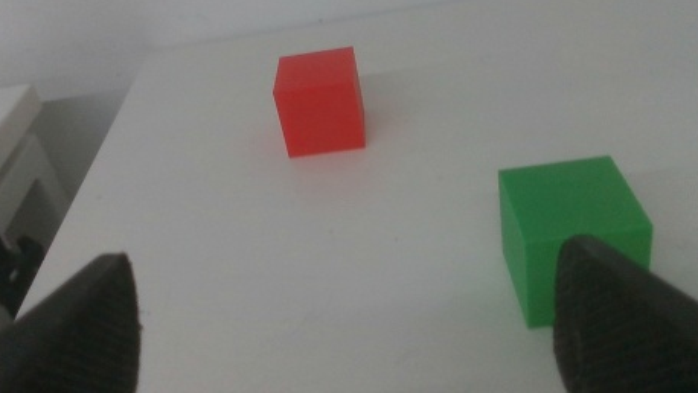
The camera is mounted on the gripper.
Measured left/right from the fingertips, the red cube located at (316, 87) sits 0.012 meters to the left.
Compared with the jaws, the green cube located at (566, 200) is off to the right.
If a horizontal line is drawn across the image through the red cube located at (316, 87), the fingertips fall below it.
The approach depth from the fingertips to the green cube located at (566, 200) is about 0.155 meters.
